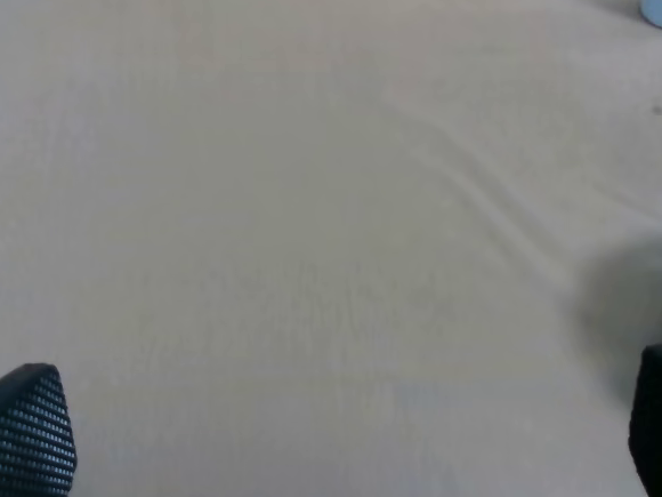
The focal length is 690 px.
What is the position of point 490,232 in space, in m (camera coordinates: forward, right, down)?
(0.446, 0.102, -0.010)

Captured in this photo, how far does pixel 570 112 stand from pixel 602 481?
0.882ft

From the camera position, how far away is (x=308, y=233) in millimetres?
436

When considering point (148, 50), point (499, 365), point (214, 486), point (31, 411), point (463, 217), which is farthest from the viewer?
point (148, 50)

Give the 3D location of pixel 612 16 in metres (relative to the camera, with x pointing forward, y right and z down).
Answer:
(0.581, 0.233, -0.192)

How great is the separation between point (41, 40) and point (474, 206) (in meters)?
0.337

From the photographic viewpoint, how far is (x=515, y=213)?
457 mm

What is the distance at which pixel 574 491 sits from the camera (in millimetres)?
358

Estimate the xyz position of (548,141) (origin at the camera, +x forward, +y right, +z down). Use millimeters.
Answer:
(496, 154, -76)

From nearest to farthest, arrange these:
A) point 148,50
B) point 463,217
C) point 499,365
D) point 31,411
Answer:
point 31,411, point 499,365, point 463,217, point 148,50

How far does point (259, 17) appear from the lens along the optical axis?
54.9 cm

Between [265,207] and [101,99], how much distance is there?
14.7cm

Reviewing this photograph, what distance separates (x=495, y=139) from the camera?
1.619 feet

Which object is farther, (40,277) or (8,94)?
(8,94)

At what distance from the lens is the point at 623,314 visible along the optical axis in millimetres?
418

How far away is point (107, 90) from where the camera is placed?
1.618 ft

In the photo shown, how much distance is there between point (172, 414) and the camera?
0.366 m

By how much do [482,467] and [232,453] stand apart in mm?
128

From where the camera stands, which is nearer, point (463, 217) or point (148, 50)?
point (463, 217)

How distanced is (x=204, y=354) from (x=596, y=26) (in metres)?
0.417

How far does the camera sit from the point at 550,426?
37.7 cm

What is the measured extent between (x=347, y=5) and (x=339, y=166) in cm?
17.2

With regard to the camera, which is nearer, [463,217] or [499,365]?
[499,365]
